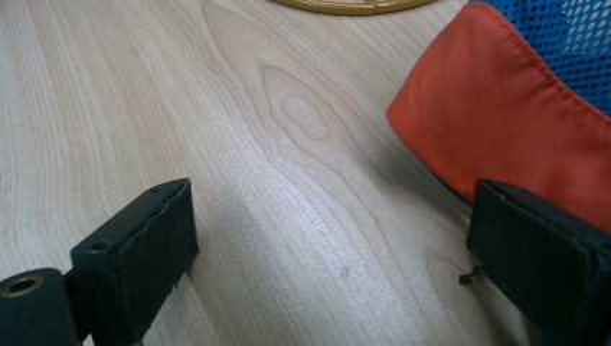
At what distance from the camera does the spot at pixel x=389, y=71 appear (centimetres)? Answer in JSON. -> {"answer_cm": 13.3}
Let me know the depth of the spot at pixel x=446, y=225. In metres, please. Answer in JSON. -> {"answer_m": 0.101}
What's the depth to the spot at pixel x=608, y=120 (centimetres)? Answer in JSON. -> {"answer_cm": 7.7}
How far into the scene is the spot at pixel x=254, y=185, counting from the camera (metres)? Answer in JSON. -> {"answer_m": 0.108}
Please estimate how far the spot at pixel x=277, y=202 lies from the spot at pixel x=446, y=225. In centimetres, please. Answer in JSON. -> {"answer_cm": 5.5}
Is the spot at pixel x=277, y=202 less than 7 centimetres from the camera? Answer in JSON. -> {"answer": false}
